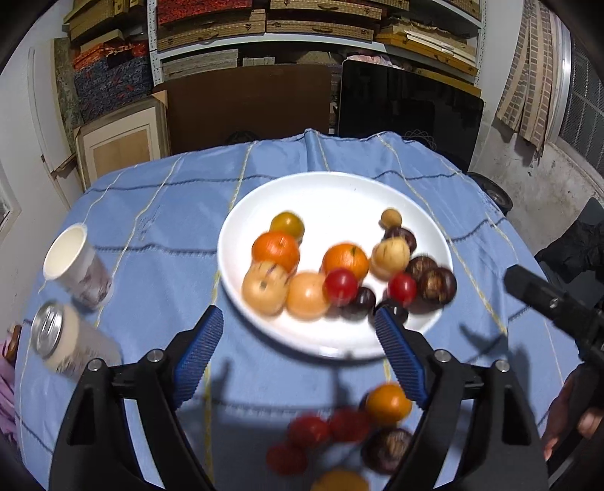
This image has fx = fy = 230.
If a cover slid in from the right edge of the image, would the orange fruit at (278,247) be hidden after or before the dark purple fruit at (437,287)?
after

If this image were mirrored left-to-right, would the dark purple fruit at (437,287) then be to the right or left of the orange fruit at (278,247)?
left

